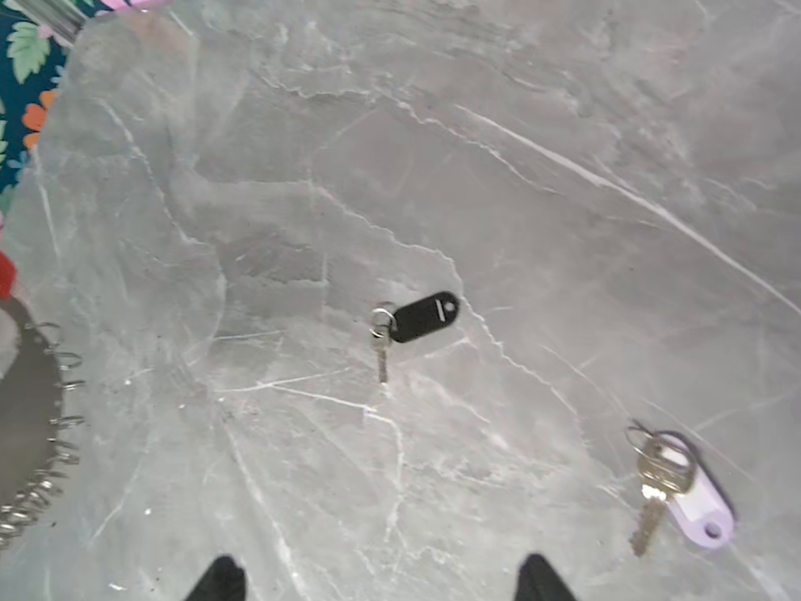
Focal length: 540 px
(1) Which direction, left or right, is a sideways-moving arm going if it passes over the black key at pixel [410, 319] before the purple key at pixel [662, 482]?
Solution: Right.
(2) Measured horizontally, which is nearer the right border of the photo: the black key at pixel [410, 319] or the purple key at pixel [662, 482]?
Solution: The purple key.
